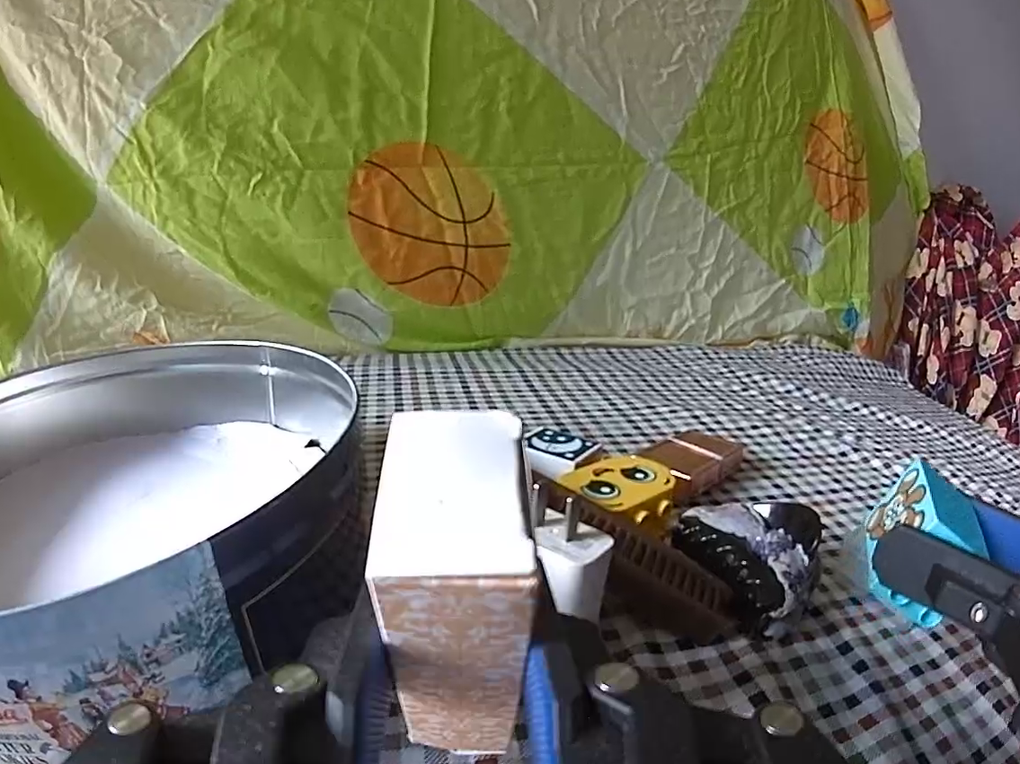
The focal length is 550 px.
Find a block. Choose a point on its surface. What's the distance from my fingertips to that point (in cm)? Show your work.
Where the fingertips would meet: at (454, 579), depth ≈ 13.1 cm
Block: at (453, 549), depth ≈ 8.1 cm
Ahead = object depth - fingertip depth = 8.1 - 13.1 = -5.0 cm
Right of the fingertips ≈ 0.0 cm
Down from the fingertips ≈ -1.8 cm
Distance = sqrt(ahead^2 + right^2 + down^2) = sqrt((-5.0)^2 + 0.0^2 + (-1.8)^2) = 5.3 cm
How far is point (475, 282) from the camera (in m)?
0.520
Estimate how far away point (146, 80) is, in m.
0.362
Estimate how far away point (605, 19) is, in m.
0.430
